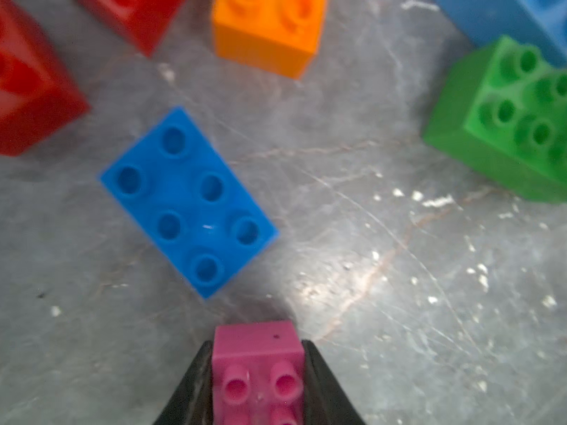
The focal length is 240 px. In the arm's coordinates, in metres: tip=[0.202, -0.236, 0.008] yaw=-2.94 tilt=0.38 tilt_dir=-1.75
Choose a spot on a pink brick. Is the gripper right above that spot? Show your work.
Pink brick: at (258, 337)
Going straight down, the gripper lands at: (256, 349)
Gap right in the picture ~ 0.000 m
Gap up in the picture ~ 0.010 m
Picture right, in the arm's axes = (cos(yaw), sin(yaw)) = (cos(-2.94), sin(-2.94)) = (-0.980, -0.200)
Picture up, in the arm's axes = (-sin(yaw), cos(yaw)) = (0.200, -0.980)
Move = gap right * picture right + gap up * picture up = 0.000 * (-0.980, -0.200) + 0.010 * (0.200, -0.980) = (0.002, -0.010) m
Target = tip + move = (0.202, -0.236) + (0.002, -0.010) = (0.204, -0.246) m
Distance to move = sqrt(0.002**2 + (-0.010)**2) = 0.010 m
Lined up (within 0.02 m)? 0.010 < 0.02, so yes
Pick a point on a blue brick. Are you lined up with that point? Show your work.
Blue brick: at (187, 200)
Going straight down, the gripper lands at: (256, 349)
Gap right in the picture ~ -0.023 m
Gap up in the picture ~ 0.057 m
Picture right, in the arm's axes = (cos(yaw), sin(yaw)) = (cos(-2.94), sin(-2.94)) = (-0.980, -0.200)
Picture up, in the arm's axes = (-sin(yaw), cos(yaw)) = (0.200, -0.980)
Move = gap right * picture right + gap up * picture up = -0.023 * (-0.980, -0.200) + 0.057 * (0.200, -0.980) = (0.034, -0.051) m
Target = tip + move = (0.202, -0.236) + (0.034, -0.051) = (0.236, -0.287) m
Distance to move = sqrt(0.034**2 + (-0.051)**2) = 0.061 m
Lined up (within 0.02 m)? 0.061 >= 0.02, so no
